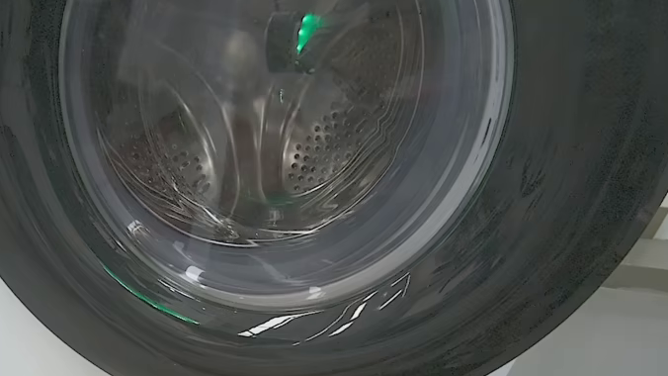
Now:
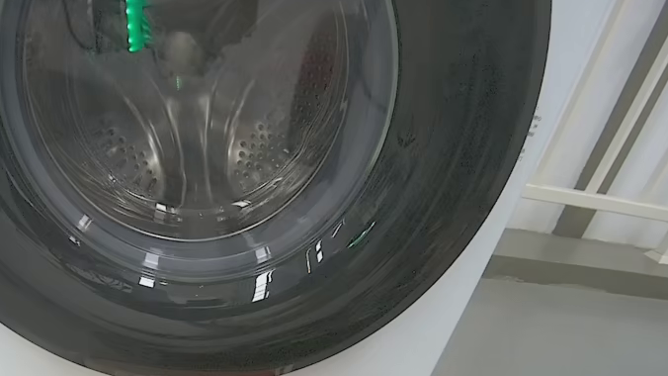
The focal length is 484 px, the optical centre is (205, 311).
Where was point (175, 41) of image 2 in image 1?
[233, 40]
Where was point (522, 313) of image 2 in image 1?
[590, 319]
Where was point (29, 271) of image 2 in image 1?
[90, 280]
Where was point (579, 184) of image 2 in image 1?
hidden
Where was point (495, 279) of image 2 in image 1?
hidden
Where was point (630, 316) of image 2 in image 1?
out of view
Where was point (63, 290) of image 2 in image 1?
[123, 298]
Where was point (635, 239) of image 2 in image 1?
out of view
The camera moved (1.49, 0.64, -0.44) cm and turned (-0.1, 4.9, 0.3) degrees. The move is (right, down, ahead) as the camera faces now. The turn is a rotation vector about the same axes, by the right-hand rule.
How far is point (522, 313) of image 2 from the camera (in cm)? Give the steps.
In image 1: (590, 319)
Lens distortion: too large to triangulate
Depth ~ 107.2 cm
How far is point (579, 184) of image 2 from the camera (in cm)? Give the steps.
In image 1: hidden, so can't triangulate
Depth ~ 122.1 cm
